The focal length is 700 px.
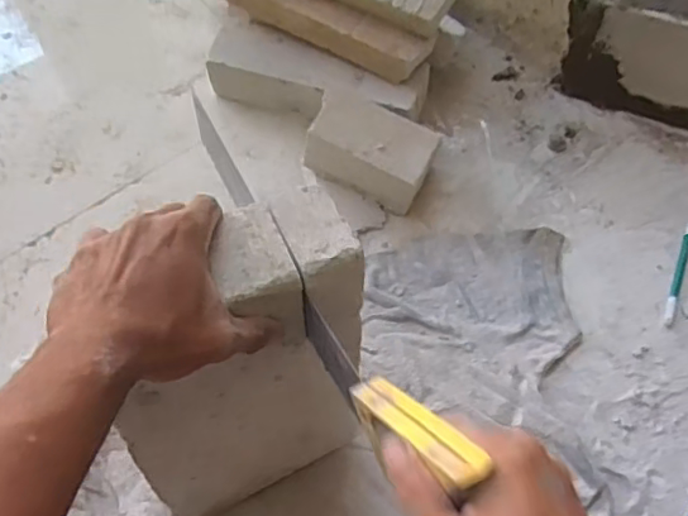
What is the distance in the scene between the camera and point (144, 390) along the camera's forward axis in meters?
0.48

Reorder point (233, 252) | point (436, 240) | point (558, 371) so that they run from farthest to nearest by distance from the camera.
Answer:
point (436, 240), point (558, 371), point (233, 252)

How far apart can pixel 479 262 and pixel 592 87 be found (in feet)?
1.01

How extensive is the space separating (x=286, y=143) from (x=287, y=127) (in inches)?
1.26

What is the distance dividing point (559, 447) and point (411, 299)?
0.23 metres

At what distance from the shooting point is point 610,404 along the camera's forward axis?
758mm

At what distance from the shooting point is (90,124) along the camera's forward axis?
38.55 inches

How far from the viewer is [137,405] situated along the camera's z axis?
487mm

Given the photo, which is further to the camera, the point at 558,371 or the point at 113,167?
the point at 113,167

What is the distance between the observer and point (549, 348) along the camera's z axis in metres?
0.79

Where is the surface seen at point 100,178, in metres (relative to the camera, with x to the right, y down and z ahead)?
(-0.324, -0.105, 0.931)

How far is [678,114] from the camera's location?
0.92 meters

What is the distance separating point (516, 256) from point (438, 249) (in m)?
0.09

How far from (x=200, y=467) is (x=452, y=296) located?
362 mm

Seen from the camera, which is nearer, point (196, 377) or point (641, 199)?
point (196, 377)

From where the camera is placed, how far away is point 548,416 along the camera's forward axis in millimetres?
740

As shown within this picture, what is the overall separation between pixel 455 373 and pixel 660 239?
0.31 m

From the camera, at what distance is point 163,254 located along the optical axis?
415 millimetres

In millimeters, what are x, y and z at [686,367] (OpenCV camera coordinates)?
(380, 122, 778)

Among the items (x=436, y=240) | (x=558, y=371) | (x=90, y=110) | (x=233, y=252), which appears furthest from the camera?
(x=90, y=110)

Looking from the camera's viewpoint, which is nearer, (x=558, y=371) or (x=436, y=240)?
(x=558, y=371)

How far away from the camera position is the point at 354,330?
550mm

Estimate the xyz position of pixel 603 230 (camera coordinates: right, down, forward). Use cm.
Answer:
(32.1, -3.4, 86.5)
